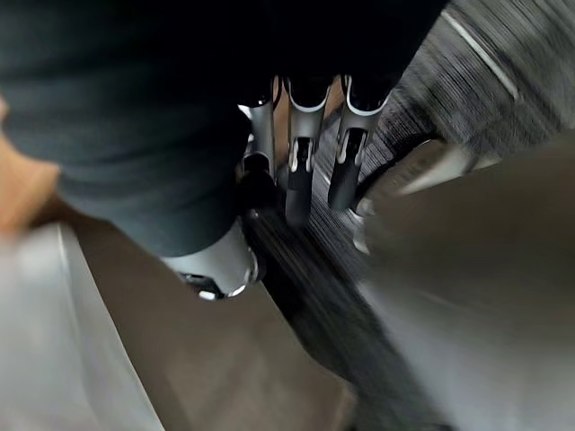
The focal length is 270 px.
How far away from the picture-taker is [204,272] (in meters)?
0.132

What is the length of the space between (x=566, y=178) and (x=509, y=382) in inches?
5.18

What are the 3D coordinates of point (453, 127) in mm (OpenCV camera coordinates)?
(350, -201, 548)

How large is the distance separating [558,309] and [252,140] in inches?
7.31

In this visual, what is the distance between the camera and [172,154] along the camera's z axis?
6.4 centimetres

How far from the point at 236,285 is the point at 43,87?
11.6 cm

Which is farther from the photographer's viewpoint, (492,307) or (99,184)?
(492,307)

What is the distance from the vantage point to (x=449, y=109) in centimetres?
54.9

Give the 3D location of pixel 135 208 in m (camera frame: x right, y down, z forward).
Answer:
(-0.039, -0.005, 0.073)

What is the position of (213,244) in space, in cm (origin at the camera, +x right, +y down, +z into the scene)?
(-2.9, 0.8, 11.8)

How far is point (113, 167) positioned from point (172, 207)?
0.058 feet

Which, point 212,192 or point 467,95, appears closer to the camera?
point 212,192

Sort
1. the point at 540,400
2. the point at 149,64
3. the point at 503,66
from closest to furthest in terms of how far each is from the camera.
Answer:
the point at 149,64
the point at 540,400
the point at 503,66

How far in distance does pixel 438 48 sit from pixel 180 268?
0.681 metres

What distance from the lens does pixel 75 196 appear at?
0.069 meters

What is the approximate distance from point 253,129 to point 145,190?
7.3 cm

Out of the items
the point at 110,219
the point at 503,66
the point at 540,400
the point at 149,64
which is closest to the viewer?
the point at 149,64

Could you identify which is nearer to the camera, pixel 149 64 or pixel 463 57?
pixel 149 64

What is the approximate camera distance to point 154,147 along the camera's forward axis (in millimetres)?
61

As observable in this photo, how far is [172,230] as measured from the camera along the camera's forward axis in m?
0.083

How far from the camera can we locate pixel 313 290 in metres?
0.698

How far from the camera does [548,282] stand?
15.2 centimetres

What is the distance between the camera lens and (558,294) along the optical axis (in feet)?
0.480
